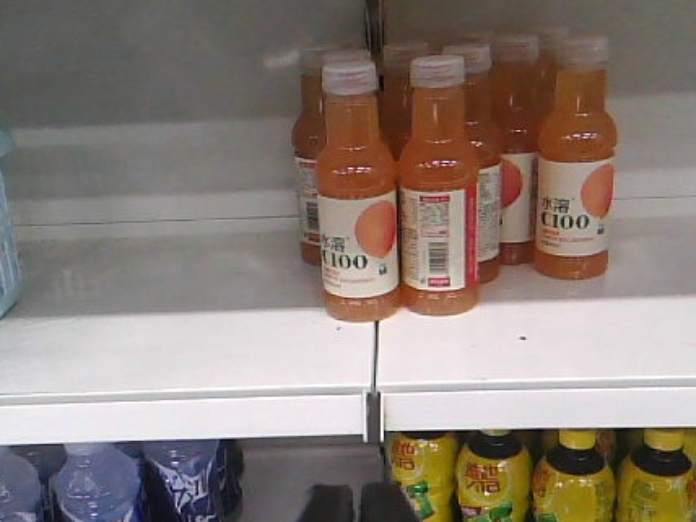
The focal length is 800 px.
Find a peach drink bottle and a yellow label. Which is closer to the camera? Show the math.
Peach drink bottle: at (439, 165), depth ~ 60.5 cm
Yellow label: at (493, 485), depth ~ 69.5 cm
Comparison: 60.5 < 69.5
Answer: peach drink bottle
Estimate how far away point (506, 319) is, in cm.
64.2
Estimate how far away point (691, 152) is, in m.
0.815
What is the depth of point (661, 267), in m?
0.715
